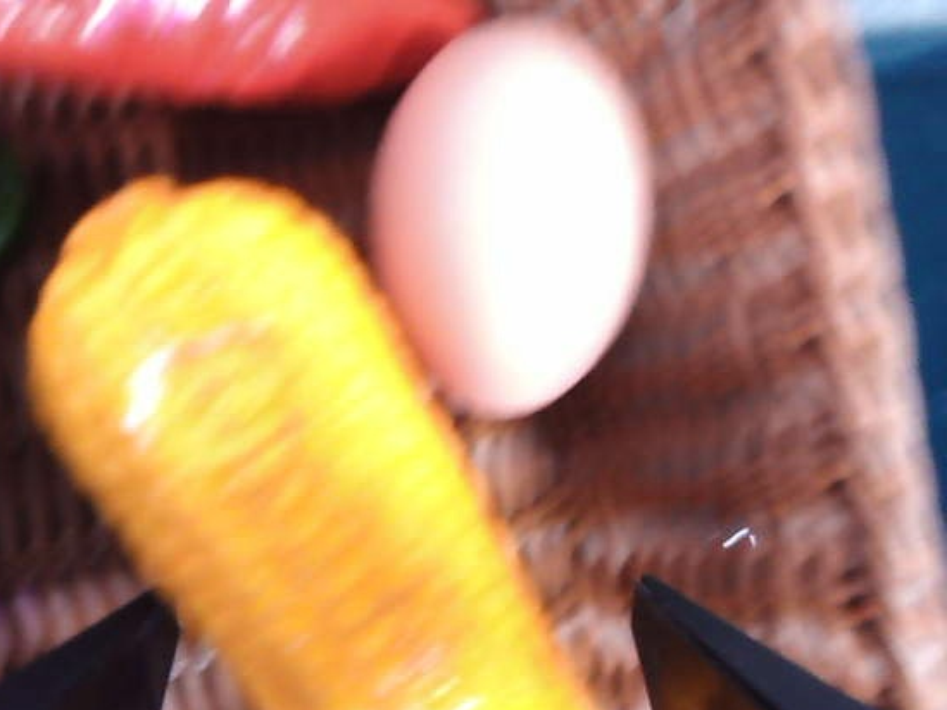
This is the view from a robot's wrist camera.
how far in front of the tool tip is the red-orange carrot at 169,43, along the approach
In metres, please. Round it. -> around 0.02 m
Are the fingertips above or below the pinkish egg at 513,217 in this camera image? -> below
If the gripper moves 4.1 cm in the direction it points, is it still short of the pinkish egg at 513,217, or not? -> no
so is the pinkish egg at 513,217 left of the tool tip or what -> no
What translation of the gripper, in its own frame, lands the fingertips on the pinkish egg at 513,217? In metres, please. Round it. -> right 0.01 m, then up 0.06 m, then forward 0.02 m
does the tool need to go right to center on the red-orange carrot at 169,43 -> no
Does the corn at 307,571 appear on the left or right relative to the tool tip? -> left
